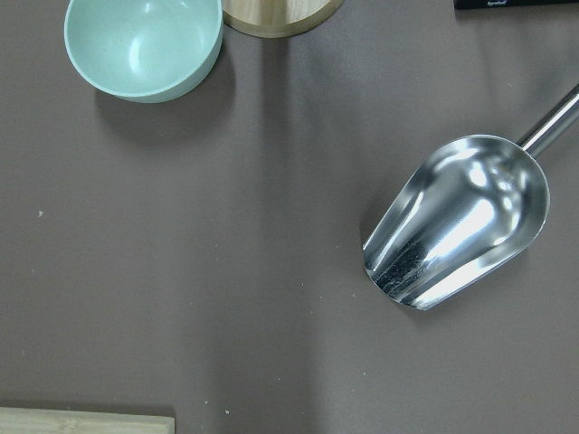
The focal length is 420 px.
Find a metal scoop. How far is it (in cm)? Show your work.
Location: (461, 222)
Edges: (449, 142), (518, 253)
Span in pixels = sqrt((518 - 449)^2 + (253 - 142)^2) = 131 px
Physical span ≈ 9.7 cm
Distance = focal length * physical span / span in pixels = 420 * 9.7 / 131 = 31.1 cm
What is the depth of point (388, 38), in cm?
37.9
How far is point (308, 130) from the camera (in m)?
0.374
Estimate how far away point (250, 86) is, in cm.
38.6
